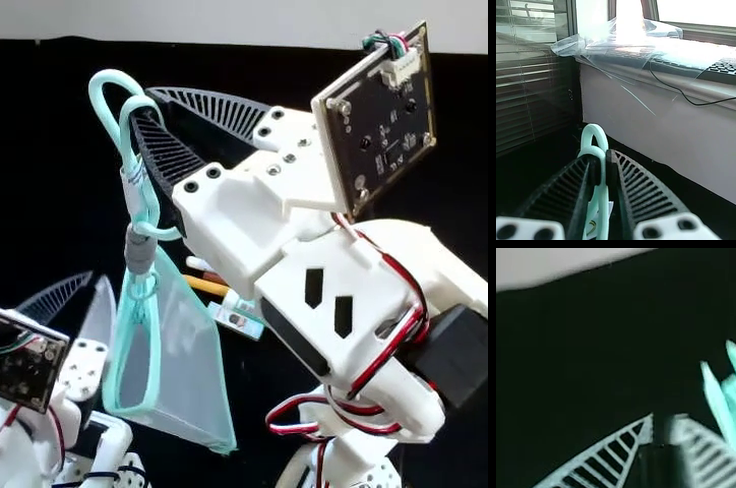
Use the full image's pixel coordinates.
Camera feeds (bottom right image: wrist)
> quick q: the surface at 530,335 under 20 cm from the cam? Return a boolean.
false
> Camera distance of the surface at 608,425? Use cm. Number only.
39.5
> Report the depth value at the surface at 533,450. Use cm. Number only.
39.5
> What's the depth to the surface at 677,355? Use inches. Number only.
16.4
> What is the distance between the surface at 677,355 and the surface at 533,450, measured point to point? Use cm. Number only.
14.7
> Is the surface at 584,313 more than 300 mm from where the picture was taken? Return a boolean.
true
